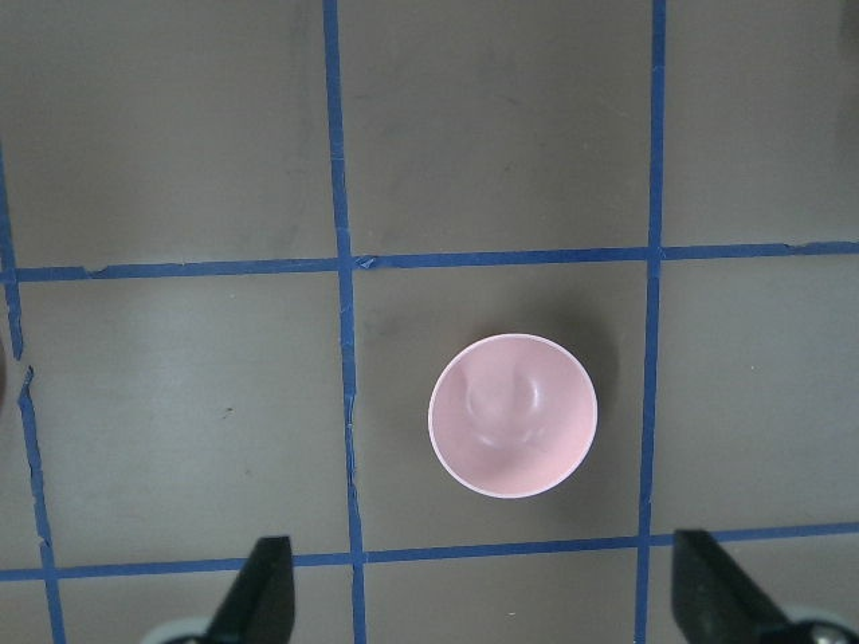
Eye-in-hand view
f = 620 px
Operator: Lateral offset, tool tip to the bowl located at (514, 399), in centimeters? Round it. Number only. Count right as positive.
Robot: 5
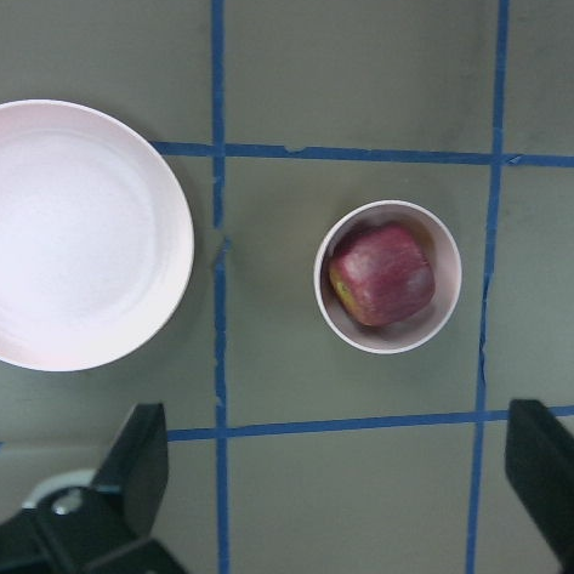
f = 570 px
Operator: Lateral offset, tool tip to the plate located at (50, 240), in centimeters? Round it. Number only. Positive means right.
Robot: -20
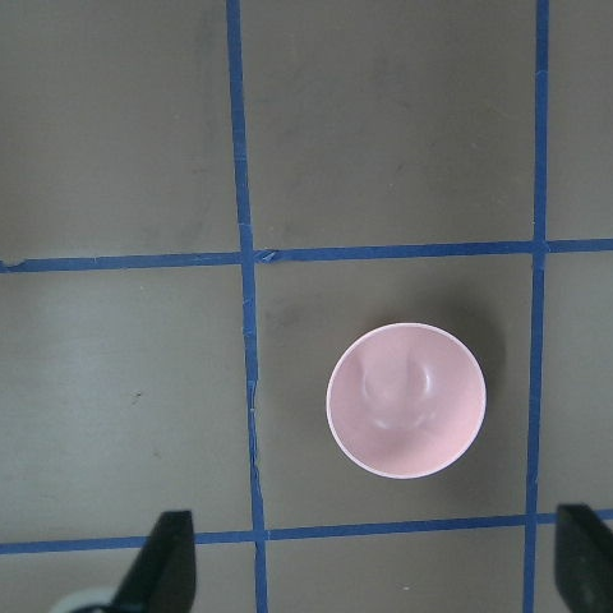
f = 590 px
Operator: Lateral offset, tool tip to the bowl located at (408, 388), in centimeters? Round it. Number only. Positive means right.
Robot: 5
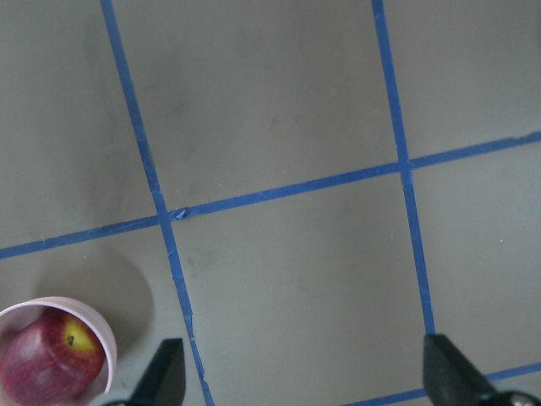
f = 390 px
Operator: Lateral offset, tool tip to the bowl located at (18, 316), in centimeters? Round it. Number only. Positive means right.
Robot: -24
